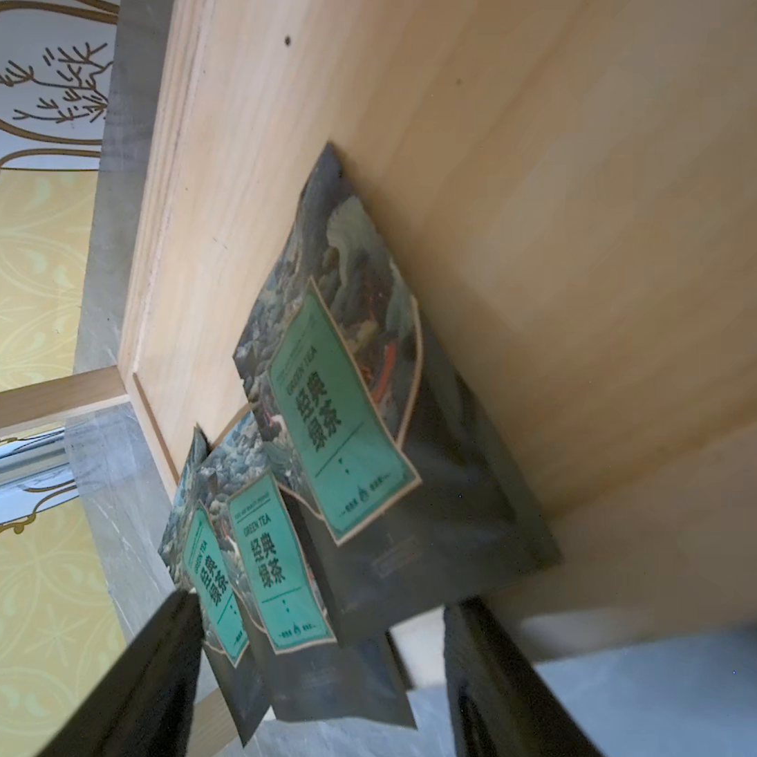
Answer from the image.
The green tea packet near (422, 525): which way does the green label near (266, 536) have to move to get there, right or left?
Right.
Is the green tea packet supposed to come closer to the camera or go farther from the camera to get to the green label?
Farther.
If the gripper has to avoid the green tea packet, which way should it move vertically in the image, up or down?
Down.
